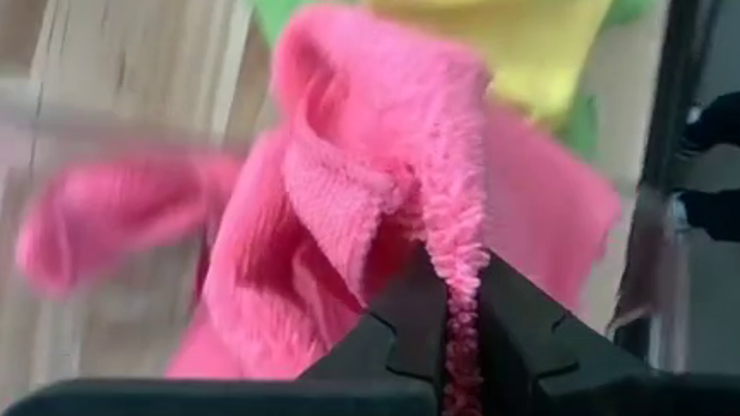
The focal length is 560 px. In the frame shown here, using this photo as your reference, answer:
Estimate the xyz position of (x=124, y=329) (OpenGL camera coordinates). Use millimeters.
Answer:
(-117, -58, -276)

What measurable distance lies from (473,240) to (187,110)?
219 millimetres

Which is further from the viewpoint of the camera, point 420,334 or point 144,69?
point 144,69

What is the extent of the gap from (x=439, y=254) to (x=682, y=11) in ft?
1.006

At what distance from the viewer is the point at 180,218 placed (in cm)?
25.6

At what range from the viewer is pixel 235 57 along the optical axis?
0.915 ft

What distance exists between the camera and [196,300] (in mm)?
281

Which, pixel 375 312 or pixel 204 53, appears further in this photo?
pixel 204 53

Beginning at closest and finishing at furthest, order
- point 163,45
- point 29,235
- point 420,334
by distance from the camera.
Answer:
1. point 420,334
2. point 29,235
3. point 163,45

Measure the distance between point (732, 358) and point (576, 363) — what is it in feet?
4.673

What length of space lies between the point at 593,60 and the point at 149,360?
28.7cm

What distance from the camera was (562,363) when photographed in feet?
0.204

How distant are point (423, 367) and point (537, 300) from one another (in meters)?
0.025

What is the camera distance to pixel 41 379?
0.271 meters

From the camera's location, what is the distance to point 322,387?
0.122 ft

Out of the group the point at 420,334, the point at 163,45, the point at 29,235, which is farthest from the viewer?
the point at 163,45

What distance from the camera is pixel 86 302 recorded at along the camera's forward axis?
0.273 metres

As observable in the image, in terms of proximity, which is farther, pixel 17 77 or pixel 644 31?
pixel 644 31

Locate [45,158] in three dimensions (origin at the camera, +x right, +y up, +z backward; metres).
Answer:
(-0.152, 0.024, -0.266)

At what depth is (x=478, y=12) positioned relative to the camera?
0.261 m

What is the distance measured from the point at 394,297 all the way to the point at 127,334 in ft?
0.769

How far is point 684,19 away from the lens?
1.022 feet

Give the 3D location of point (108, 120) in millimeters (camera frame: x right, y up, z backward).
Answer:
(-125, 42, -270)
